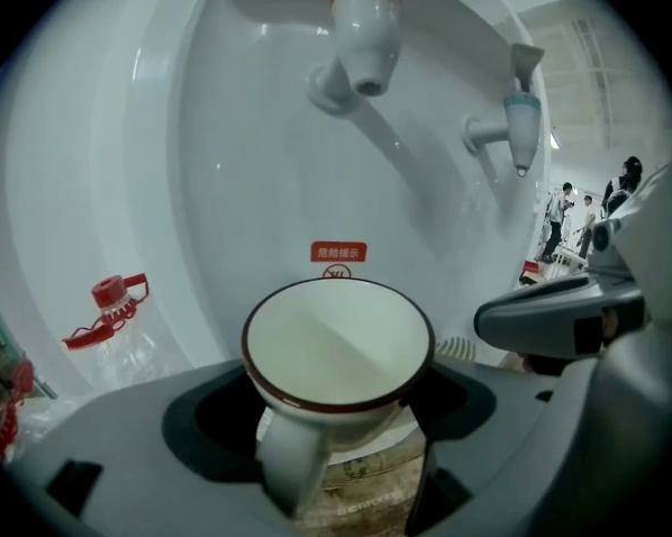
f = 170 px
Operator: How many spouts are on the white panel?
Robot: There are two spouts on the panel.
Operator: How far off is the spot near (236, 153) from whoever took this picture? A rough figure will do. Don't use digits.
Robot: Six centimetres
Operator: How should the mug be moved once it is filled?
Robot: Keep it upright and move it slowly so that nothing spills over the rim.
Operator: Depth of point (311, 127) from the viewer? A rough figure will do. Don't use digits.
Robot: Six centimetres
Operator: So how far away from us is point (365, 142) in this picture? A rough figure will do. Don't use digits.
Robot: Seven centimetres
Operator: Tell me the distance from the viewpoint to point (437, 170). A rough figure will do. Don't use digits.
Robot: Nine centimetres
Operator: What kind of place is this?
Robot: It is an indoor space with a glossy white dispenser-like panel up close and people standing in a bright room behind.
